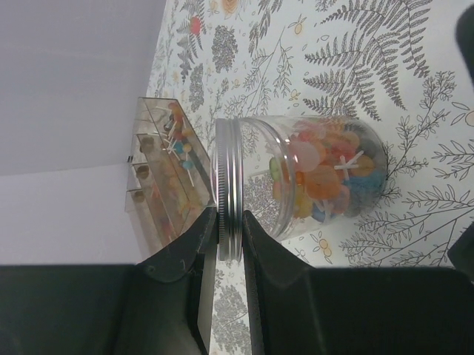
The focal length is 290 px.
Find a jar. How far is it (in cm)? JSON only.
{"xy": [304, 173], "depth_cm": 16.4}
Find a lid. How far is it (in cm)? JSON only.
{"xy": [227, 171], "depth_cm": 13.6}
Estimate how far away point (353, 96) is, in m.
0.220
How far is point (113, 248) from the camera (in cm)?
75.3
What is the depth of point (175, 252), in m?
0.089
